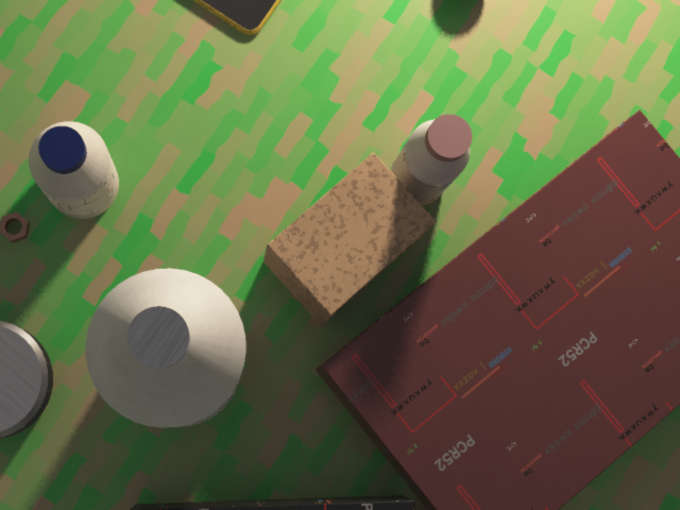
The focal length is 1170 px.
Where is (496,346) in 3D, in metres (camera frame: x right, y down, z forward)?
(0.113, 0.066, 0.841)

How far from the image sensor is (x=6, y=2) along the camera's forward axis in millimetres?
901

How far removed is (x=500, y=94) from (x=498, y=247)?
0.476 ft

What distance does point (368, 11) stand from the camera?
3.045 ft

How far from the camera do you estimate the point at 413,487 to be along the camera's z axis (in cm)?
84.4

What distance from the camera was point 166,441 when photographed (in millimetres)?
865

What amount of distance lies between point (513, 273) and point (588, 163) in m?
0.102

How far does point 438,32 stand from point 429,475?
1.150ft

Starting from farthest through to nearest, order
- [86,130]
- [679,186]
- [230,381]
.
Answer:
[679,186] → [86,130] → [230,381]

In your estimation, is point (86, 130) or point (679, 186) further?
point (679, 186)

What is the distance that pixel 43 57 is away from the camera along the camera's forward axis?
897 millimetres

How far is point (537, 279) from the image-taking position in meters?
0.851

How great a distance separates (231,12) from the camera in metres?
0.909

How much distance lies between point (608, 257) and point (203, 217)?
30.5 centimetres

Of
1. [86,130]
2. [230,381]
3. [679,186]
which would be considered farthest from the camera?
[679,186]

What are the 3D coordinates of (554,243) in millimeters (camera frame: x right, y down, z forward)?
(157, -8, 856)

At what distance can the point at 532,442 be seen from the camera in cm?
83.4

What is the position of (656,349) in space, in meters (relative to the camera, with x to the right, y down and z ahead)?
(0.231, 0.069, 0.853)

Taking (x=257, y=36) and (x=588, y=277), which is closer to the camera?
(x=588, y=277)

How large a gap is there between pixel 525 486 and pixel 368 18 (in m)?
0.381

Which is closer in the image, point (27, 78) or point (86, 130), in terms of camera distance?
point (86, 130)

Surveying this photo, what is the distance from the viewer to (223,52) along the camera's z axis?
912 mm

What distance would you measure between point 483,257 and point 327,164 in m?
0.147
